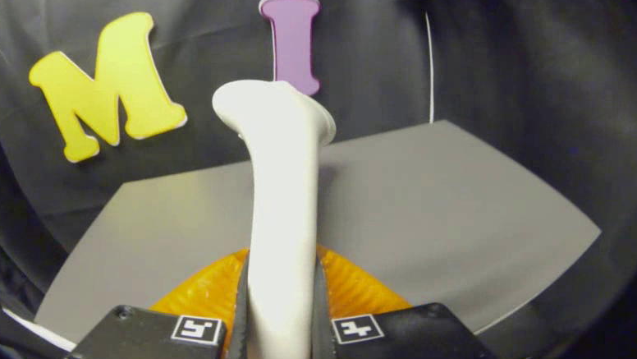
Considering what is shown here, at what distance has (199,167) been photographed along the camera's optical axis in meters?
0.586

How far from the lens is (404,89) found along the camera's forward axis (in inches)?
21.67

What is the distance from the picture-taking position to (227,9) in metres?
0.401

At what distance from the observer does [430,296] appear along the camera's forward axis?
144mm

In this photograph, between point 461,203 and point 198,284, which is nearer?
point 198,284

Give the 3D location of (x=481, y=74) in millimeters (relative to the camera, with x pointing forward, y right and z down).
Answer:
(393, 321, -209)

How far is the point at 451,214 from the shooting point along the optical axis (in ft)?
0.681

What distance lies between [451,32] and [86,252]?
707mm

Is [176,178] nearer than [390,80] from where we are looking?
Yes

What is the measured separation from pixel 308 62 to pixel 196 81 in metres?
0.246

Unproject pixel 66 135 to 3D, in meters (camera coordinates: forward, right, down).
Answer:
(0.411, -0.609, -0.095)

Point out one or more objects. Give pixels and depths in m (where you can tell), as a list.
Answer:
- plain grey counter (456, 214): 0.206 m
- garment steamer (280, 206)
- thin white cord (431, 66)

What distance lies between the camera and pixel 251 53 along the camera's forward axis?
1.552ft

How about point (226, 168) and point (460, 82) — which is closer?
point (226, 168)

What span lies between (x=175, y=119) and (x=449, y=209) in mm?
546

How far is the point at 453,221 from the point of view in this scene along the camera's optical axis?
20.1cm

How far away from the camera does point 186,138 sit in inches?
21.09

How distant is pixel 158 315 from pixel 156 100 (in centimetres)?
55.3
